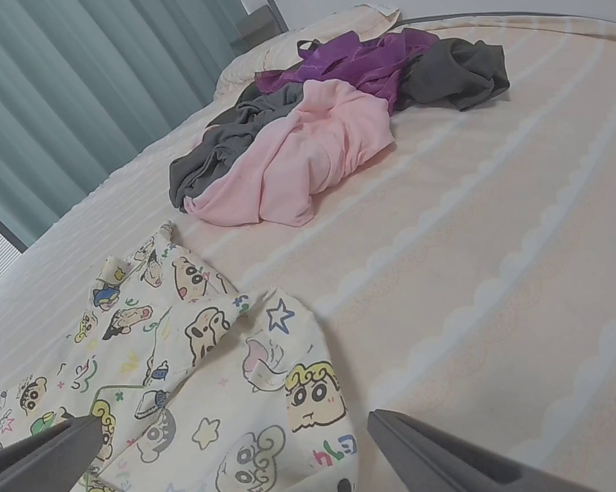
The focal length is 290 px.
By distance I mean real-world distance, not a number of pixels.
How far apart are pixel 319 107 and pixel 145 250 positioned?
0.990ft

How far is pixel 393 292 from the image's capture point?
205mm

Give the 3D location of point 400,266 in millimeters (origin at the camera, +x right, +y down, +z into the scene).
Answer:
(68, 14, 220)

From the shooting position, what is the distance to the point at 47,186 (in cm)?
110.6

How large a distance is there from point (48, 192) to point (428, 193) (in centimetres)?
166.3

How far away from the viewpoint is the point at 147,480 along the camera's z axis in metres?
0.14

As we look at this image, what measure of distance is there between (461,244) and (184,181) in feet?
1.12

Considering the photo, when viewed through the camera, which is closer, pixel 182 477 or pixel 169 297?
pixel 182 477

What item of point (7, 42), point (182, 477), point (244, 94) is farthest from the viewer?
point (7, 42)

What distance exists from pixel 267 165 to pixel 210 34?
5.081ft

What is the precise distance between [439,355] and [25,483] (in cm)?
18.8

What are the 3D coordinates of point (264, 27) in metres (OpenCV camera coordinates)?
(-0.149, -1.043, 1.234)

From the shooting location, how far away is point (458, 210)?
0.24 metres

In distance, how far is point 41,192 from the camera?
3.599 ft

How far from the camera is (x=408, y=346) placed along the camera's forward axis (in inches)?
6.81

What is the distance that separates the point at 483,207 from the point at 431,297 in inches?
3.77

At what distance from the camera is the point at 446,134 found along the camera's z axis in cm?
32.2

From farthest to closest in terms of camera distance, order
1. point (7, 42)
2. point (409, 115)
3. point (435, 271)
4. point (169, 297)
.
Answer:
point (7, 42)
point (409, 115)
point (169, 297)
point (435, 271)

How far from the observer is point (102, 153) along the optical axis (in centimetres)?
121.2

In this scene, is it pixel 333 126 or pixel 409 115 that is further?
pixel 409 115

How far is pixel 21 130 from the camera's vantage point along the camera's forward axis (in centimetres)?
93.5

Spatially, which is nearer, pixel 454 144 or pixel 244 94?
pixel 454 144

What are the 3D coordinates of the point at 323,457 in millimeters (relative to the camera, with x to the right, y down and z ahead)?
(11, 91, 113)
